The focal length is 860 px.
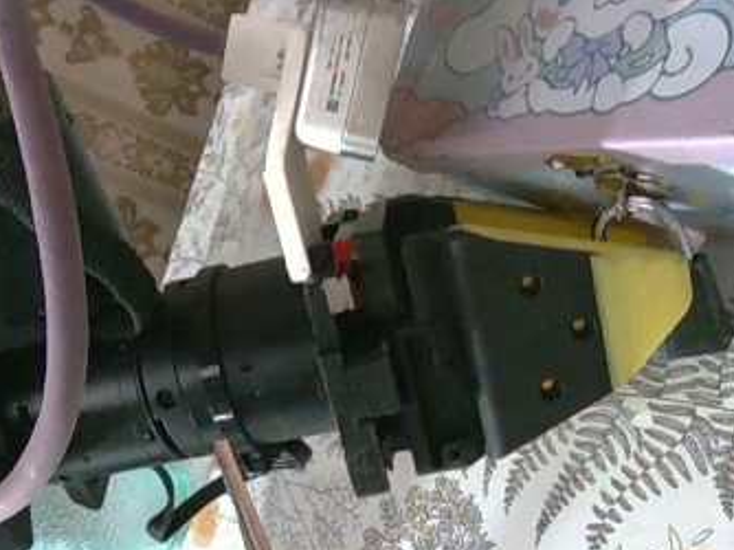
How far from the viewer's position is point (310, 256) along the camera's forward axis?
226mm

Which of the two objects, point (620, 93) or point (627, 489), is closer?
point (620, 93)

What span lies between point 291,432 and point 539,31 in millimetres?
131

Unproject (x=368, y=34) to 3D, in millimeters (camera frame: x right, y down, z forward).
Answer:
(0, -61, 224)

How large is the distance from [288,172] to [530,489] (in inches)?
5.53

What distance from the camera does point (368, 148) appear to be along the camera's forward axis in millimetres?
230

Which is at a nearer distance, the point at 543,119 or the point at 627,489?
the point at 543,119

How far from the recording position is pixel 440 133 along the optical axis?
26.8 cm

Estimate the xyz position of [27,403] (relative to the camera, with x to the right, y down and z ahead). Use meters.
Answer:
(-0.096, 0.036, 0.233)

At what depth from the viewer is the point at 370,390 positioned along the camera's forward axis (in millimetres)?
213

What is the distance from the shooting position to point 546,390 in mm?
222

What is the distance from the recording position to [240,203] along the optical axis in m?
0.561

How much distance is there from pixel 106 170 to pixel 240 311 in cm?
50.1

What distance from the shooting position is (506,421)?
21.9 centimetres

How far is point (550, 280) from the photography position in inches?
8.43

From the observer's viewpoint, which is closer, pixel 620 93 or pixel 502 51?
pixel 620 93

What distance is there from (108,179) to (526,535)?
1.686 ft
